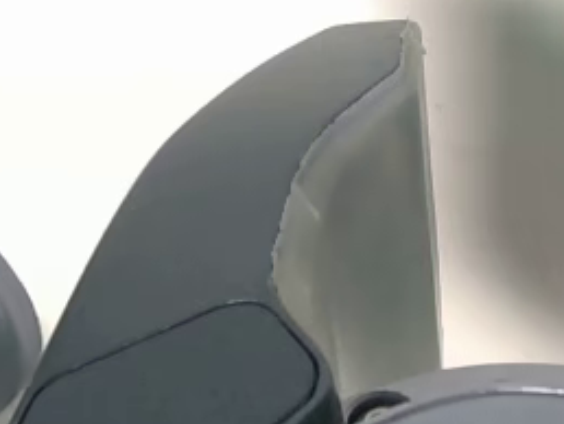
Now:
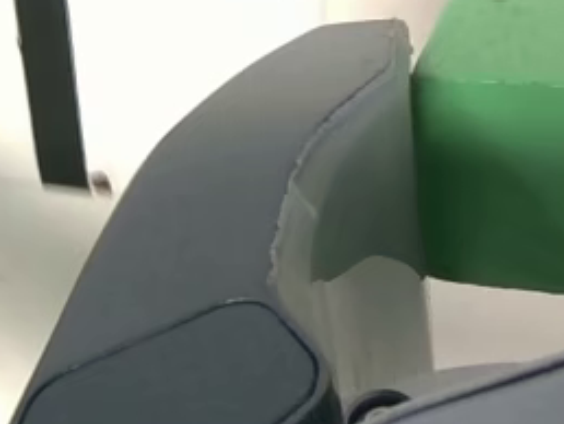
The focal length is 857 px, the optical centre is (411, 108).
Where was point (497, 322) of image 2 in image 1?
out of view
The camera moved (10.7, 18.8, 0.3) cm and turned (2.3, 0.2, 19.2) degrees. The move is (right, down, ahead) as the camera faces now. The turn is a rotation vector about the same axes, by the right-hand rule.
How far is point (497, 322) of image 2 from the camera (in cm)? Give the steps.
Same point in image 1: out of view, so can't triangulate
Depth by eye ≈ 35.4 cm
